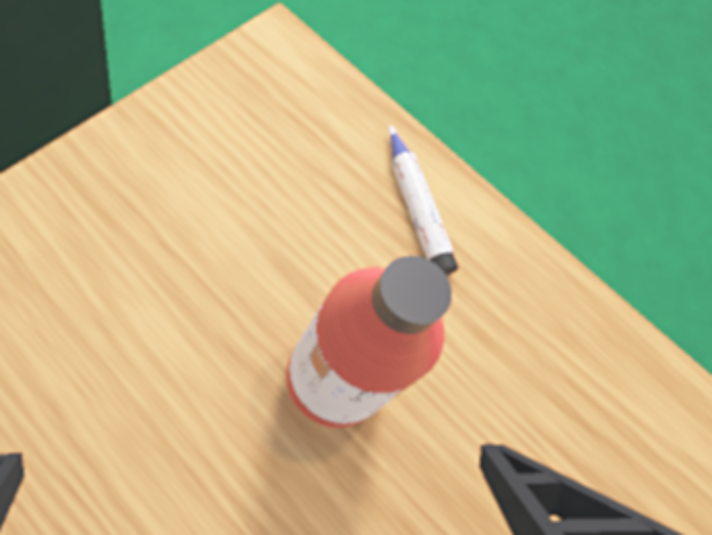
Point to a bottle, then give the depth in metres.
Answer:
[370, 341], 0.282 metres

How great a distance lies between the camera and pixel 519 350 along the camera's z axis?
0.433 m

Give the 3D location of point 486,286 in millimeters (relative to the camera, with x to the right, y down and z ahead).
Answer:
(83, 12, 447)

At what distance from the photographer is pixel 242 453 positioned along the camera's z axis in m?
0.358

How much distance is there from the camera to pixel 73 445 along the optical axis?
33.3cm

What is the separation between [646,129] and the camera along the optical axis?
147.6 centimetres

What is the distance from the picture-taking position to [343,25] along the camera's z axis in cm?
138.7

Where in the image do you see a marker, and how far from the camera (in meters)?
(422, 207), 0.441 meters

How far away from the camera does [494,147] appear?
1348 millimetres

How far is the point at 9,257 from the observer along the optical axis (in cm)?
36.5

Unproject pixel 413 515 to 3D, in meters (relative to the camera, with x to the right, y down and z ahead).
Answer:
(0.030, 0.137, 0.371)

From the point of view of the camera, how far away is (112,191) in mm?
401
